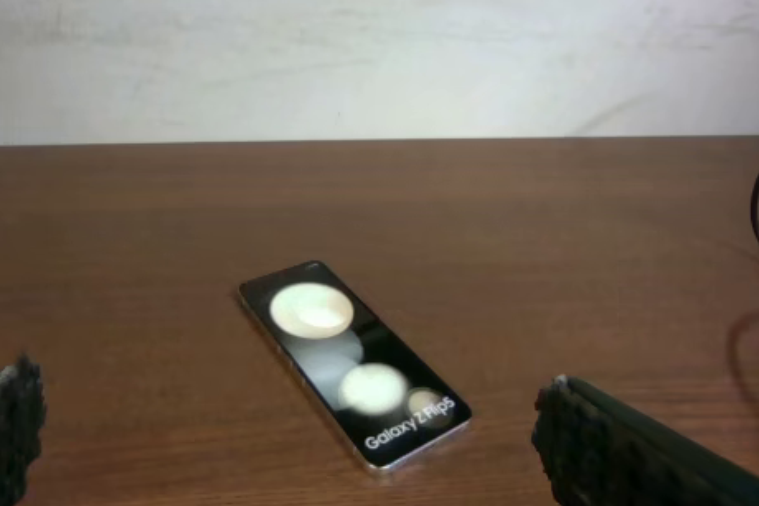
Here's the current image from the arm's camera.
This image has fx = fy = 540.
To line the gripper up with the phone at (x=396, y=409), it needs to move 2.1 in right.
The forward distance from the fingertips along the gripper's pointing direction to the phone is 5.7 in.
